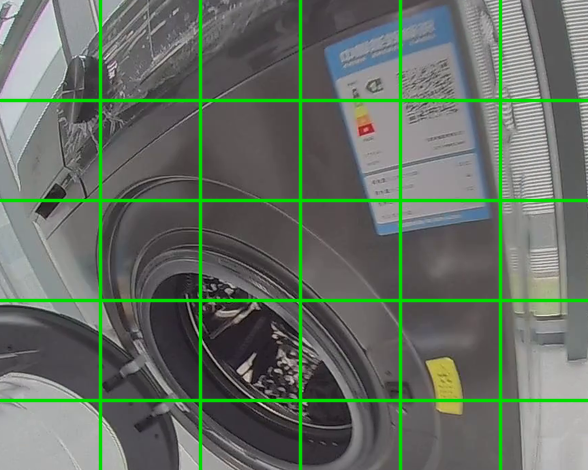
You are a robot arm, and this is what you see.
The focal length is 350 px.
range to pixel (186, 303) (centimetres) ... 49.6
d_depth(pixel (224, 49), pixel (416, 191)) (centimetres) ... 3.3
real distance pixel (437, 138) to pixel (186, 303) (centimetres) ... 41.6
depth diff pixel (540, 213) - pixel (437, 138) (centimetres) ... 59.0
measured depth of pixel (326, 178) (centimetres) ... 21.9
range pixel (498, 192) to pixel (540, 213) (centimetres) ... 78.4
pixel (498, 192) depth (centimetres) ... 16.7
